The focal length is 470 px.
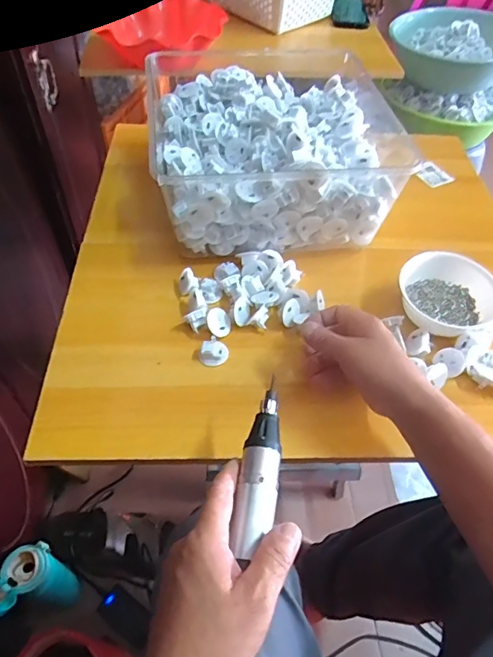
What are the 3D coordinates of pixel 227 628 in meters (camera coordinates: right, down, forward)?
(-0.011, 0.175, 0.273)

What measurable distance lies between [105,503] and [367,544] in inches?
20.52

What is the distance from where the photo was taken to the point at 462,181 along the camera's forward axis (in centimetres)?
72.8

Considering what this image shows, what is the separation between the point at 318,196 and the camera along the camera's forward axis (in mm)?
538

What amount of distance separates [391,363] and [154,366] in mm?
248

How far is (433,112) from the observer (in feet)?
3.328

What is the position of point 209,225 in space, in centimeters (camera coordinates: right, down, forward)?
(-4.4, -12.1, 55.4)

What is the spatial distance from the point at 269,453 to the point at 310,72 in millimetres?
682

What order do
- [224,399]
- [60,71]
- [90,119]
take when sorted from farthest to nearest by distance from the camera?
[90,119] → [60,71] → [224,399]

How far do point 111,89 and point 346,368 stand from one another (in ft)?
3.361

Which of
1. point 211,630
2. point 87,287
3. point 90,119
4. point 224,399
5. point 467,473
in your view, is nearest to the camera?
point 211,630

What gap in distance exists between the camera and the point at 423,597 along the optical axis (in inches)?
20.45

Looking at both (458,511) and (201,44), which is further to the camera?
(201,44)

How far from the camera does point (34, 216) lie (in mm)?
788

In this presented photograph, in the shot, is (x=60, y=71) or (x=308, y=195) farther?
(x=60, y=71)

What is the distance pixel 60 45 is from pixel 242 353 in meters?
0.709

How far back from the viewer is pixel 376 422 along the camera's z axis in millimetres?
476

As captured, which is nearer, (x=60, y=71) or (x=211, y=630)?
(x=211, y=630)

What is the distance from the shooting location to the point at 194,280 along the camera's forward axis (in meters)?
0.564

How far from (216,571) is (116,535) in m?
0.575

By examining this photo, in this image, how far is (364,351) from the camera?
42.9cm

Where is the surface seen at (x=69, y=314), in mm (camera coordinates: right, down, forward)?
(-203, -16, 536)

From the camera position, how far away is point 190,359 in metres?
0.514
